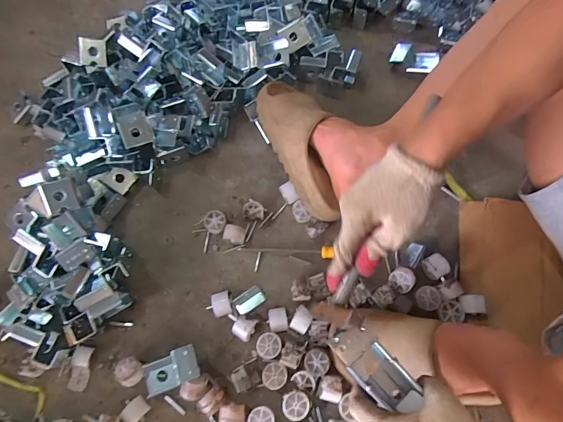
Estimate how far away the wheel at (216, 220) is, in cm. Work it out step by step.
Edges: (214, 210), (214, 234)
Physical span ≈ 4.0 cm
Span in pixels = 234 - 210 = 24 px
Focal length ≈ 360 px
Depth = focal length · physical span / span in pixels = 360 · 4.0 / 24 = 60.0 cm
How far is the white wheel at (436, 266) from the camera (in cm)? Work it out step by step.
Edges: (425, 273), (447, 260)
Physical span ≈ 3.9 cm
Span in pixels = √((447 - 425)² + (273 - 260)²) = 26 px
Depth = focal length · physical span / span in pixels = 360 · 3.9 / 26 = 54.0 cm
